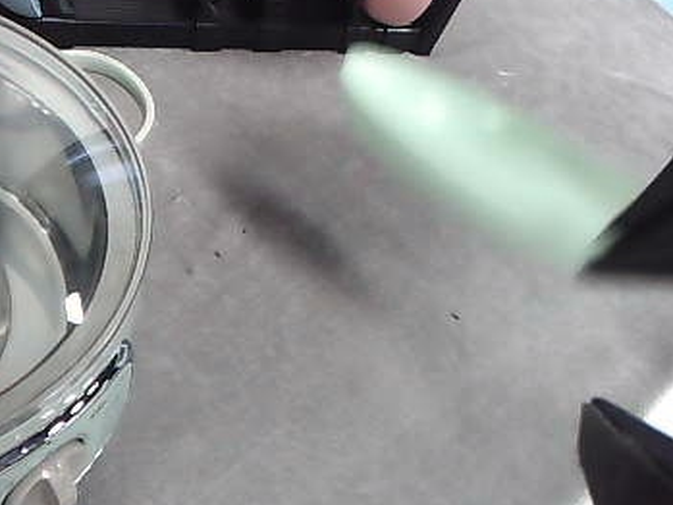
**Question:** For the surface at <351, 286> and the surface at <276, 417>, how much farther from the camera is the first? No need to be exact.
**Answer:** 8 centimeters.

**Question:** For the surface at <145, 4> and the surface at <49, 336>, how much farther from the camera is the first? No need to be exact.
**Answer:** 22 centimeters.

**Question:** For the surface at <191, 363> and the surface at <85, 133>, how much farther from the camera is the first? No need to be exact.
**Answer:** 10 centimeters.

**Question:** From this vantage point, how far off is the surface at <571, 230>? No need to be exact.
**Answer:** It's about 43 centimeters away.

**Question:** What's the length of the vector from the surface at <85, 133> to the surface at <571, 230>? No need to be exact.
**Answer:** About 24 centimeters apart.

